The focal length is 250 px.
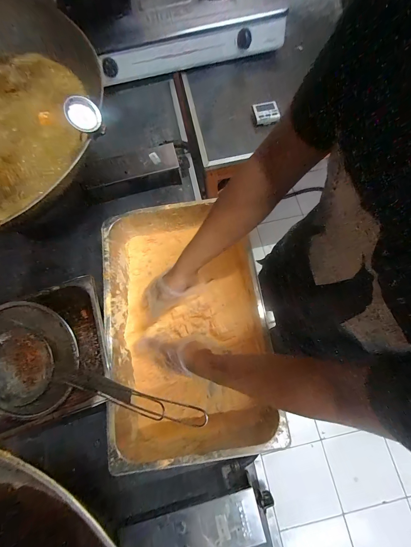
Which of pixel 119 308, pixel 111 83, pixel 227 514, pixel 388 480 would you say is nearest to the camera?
pixel 227 514

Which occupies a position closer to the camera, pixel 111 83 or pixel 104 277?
pixel 104 277

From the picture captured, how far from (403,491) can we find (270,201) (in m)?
1.620

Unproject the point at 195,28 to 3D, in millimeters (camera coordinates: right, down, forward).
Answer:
(-23, -723, 783)

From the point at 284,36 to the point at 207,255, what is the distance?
88.3 centimetres

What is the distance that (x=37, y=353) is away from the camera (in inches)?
22.73

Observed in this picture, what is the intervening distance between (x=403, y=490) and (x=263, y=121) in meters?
1.740

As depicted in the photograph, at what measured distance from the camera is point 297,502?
116.7 cm

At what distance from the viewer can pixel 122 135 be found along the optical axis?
92.7 centimetres

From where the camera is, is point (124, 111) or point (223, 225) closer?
point (223, 225)

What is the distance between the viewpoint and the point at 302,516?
3.739ft

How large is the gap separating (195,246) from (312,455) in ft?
4.742

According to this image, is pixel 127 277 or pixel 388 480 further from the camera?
pixel 388 480

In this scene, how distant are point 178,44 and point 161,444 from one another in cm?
108.3

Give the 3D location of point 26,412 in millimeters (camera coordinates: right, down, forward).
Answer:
(-381, 303, 554)

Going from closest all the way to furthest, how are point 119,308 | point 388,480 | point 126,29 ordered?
point 119,308 < point 126,29 < point 388,480

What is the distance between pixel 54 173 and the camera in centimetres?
49.1

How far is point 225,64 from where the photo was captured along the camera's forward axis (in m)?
0.879

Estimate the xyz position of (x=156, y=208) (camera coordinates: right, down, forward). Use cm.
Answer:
(-11.4, -15.3, 62.0)

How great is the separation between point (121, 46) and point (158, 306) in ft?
2.639

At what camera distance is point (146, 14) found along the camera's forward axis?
786 mm

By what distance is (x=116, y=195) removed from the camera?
73.6 cm

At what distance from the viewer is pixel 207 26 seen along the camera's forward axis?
2.582ft
